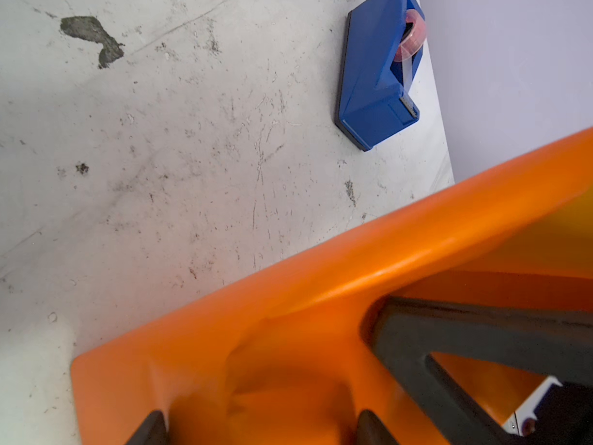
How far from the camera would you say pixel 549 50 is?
572 millimetres

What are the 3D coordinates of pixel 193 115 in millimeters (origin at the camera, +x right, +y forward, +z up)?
(-72, 224, 68)

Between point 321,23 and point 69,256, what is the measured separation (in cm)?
33.2

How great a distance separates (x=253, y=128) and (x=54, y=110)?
13.9 cm

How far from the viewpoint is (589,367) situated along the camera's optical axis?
0.278 feet

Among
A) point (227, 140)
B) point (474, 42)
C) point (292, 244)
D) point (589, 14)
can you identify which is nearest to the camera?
point (227, 140)

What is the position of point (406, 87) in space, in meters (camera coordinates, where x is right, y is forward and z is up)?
(0.106, 0.344, 0.123)

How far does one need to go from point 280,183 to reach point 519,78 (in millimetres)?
527

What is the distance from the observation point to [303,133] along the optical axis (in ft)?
1.031

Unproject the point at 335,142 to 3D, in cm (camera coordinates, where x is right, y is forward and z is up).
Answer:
(3.9, 35.3, 7.7)

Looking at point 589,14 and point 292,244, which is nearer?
point 292,244

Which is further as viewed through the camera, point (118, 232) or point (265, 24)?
point (265, 24)

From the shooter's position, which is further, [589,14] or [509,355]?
[589,14]

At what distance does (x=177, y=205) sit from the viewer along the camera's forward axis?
0.667ft

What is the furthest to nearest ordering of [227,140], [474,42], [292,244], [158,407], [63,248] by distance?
[474,42]
[292,244]
[227,140]
[63,248]
[158,407]

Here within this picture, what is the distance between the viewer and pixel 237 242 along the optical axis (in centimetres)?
23.4

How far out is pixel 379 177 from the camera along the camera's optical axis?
412 millimetres

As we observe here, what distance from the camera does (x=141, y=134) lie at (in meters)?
0.194

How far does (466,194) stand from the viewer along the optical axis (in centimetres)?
9.2

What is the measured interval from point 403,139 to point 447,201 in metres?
0.420

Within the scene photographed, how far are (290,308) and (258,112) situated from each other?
22.3cm

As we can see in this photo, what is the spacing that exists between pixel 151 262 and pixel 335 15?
342 mm

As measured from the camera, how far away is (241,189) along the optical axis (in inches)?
9.67
